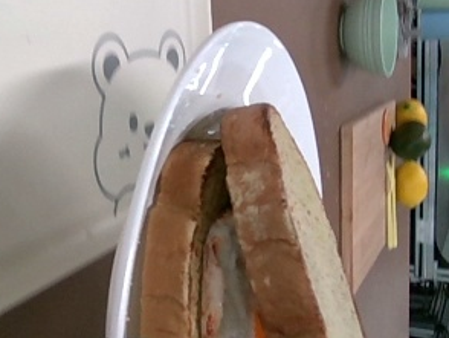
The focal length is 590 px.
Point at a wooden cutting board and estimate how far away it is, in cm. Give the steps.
Position in the image: (364, 144)
Opposite edges: (356, 290), (368, 113)
Size in pixels = √((368 − 356)² + (290 − 113)²) = 177 px
True size ≈ 25.2 cm
Distance from the camera = focal length × true size ÷ size in pixels = 590 × 25.2 ÷ 177 = 84.0 cm
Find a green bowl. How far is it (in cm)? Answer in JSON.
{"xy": [370, 17], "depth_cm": 72.9}
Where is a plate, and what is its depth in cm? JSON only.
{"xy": [242, 68], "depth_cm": 22.7}
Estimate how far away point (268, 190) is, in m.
0.190
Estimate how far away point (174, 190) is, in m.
0.197
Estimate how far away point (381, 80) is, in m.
0.999
